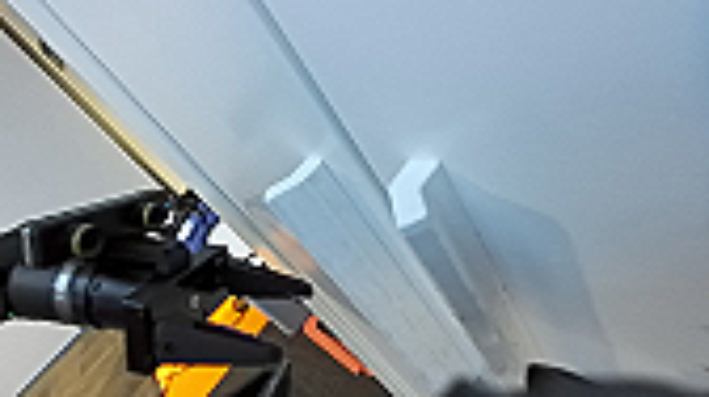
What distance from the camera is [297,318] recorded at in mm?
1699

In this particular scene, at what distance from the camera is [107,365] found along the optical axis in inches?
90.90

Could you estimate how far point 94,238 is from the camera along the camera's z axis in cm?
24.5

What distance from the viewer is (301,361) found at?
157.7 centimetres

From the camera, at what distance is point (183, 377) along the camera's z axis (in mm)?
1859
